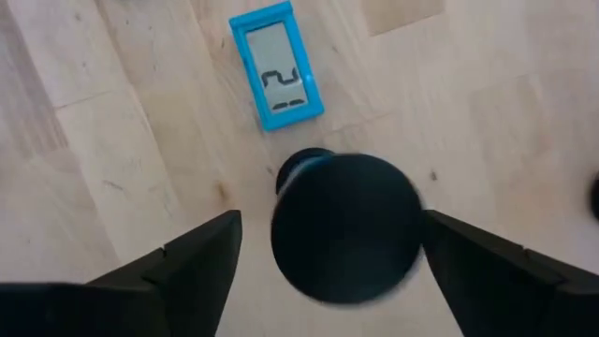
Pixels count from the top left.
With y pointing up, when moving the mouse from the blue sand timer at (345, 226) to the teal timer at (277, 64), is the vertical offset positive or negative?
Positive.
If two balls were rolled at equal speed straight from the camera, one to the blue sand timer at (345, 226) and one to the teal timer at (277, 64), which object would be hit first, the blue sand timer at (345, 226) or the teal timer at (277, 64)?
The blue sand timer.
Would the teal timer at (277, 64) need a longer hook than the blue sand timer at (345, 226) to pull it in to the camera?
Yes.
If you crop this photo a little at a time from the bottom edge, which of the teal timer at (277, 64) or the blue sand timer at (345, 226) gets cut off first?
The blue sand timer.
